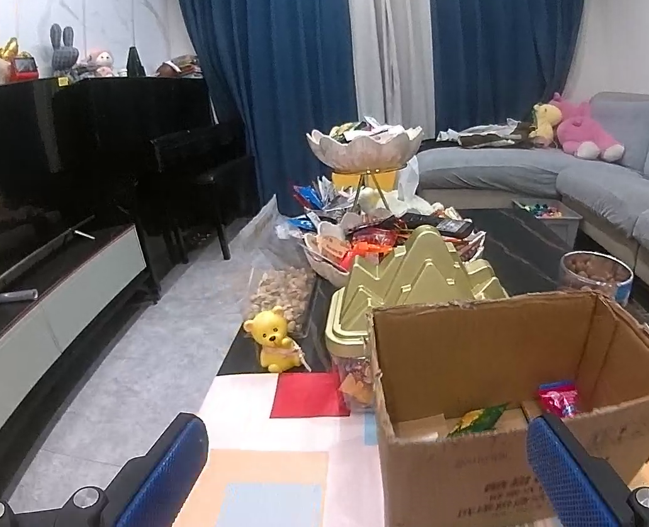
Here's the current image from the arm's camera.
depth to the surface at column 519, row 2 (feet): 6.7
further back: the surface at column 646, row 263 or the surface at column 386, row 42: surface at column 386, row 42
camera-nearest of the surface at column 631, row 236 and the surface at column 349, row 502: surface at column 349, row 502
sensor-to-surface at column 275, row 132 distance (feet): 8.4
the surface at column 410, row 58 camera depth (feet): 7.7
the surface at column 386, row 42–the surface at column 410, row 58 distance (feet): 0.7
